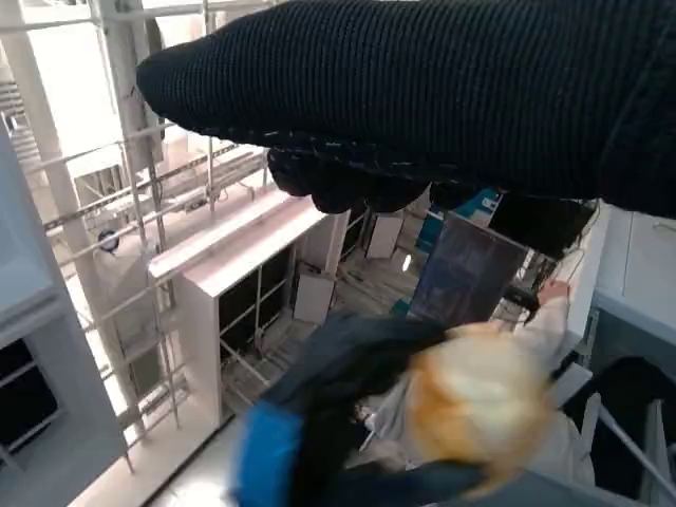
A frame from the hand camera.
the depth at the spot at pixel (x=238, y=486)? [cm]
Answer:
15.5 cm
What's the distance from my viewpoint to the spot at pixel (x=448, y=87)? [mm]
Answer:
68 mm
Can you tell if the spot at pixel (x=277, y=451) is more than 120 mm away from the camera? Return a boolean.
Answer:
true
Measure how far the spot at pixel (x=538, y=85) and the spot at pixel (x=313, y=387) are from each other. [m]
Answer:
0.140 m
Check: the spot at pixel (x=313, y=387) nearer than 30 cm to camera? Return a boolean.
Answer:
true
